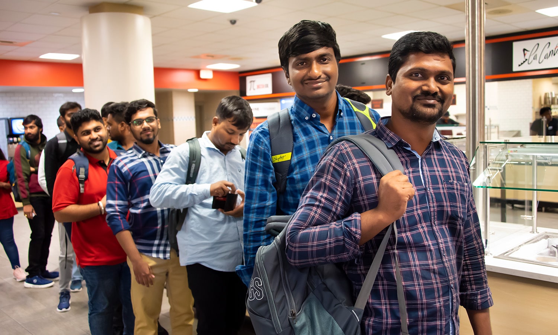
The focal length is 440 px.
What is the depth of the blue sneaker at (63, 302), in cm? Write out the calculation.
Opposite edges: (64, 291), (63, 312)
Actual span across the view ≈ 19.0 cm
Span in the image = sqrt((64 - 63)^2 + (312 - 291)^2) = 21 px
Distance = focal length * actual span / span in the image = 440 * 19.0 / 21 = 398.1 cm
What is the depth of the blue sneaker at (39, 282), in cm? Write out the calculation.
Opposite edges: (24, 282), (54, 282)
Actual span across the view ≈ 31.6 cm
Span in the image = 54 - 24 = 30 px
Distance = focal length * actual span / span in the image = 440 * 31.6 / 30 = 463.5 cm
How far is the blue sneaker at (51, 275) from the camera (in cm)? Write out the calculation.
Opposite edges: (41, 274), (59, 276)
Actual span across the view ≈ 19.7 cm
Span in the image = sqrt((59 - 41)^2 + (276 - 274)^2) = 18 px
Distance = focal length * actual span / span in the image = 440 * 19.7 / 18 = 481.6 cm
